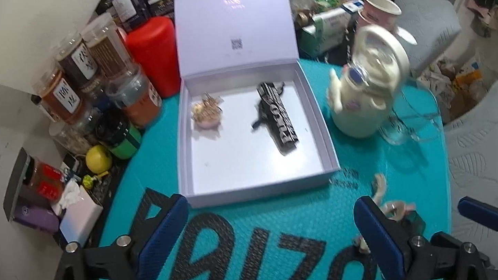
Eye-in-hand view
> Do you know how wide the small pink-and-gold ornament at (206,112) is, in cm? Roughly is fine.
5 centimetres
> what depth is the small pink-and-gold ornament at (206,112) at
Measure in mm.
340 millimetres
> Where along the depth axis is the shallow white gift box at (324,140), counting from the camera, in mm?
319 millimetres
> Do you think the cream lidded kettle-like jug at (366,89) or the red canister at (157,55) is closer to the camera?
the cream lidded kettle-like jug
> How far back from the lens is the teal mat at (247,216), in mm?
298 millimetres
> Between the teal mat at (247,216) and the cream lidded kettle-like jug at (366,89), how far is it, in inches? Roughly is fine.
10 inches
